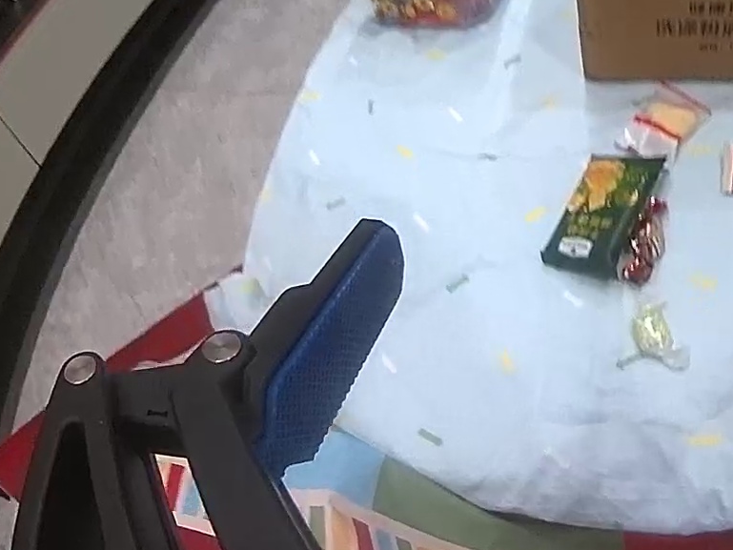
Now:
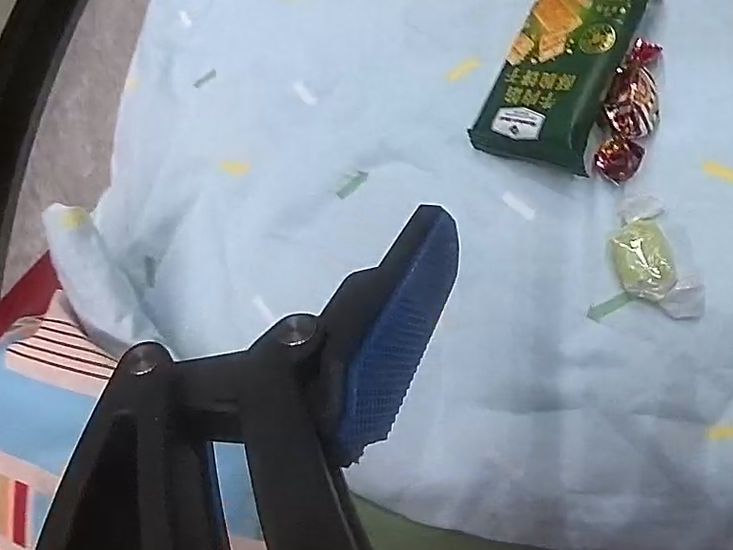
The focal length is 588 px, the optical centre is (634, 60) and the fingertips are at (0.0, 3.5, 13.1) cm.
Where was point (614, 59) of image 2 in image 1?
[637, 209]
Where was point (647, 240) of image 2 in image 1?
[655, 319]
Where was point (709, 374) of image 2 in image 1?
[693, 402]
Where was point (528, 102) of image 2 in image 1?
[582, 234]
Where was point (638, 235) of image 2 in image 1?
[649, 316]
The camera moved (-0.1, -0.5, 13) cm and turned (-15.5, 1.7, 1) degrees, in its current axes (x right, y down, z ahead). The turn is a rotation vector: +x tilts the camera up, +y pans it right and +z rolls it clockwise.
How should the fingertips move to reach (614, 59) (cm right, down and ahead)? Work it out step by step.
Same point in image 1: (637, 209)
Lens distortion: too large to triangulate
Estimated depth ≈ 21.5 cm
Right of the camera = (x - centre x) · depth / focal length = (614 - 634) · 21.5 / 588 = -0.7 cm
Down from the camera = (y - centre y) · depth / focal length = (59 - 60) · 21.5 / 588 = 0.0 cm
From the fingertips = (right, down, depth) - fingertips = (-0.7, 0.0, 21.5) - (0.0, 3.5, 13.1) = (-0.7, -3.5, 8.4) cm
If I closed now, would that point be between the fingertips? no
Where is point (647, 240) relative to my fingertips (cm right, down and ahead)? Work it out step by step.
Same point in image 1: (655, 319)
Lens distortion: too large to triangulate
Estimated depth ≈ 19.8 cm
Right of the camera ≈ 0.5 cm
Down from the camera ≈ 6.3 cm
From the fingertips = (right, down, depth) - fingertips = (0.5, 6.3, 19.8) - (0.0, 3.5, 13.1) = (0.5, 2.8, 6.7) cm
If I closed now, would that point be between the fingertips? no
